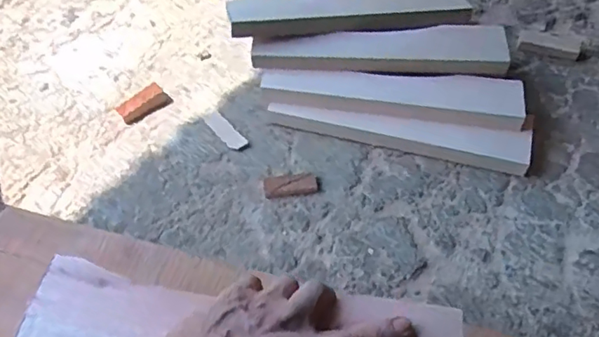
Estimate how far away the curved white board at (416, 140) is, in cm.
71.2
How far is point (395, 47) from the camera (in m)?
0.718
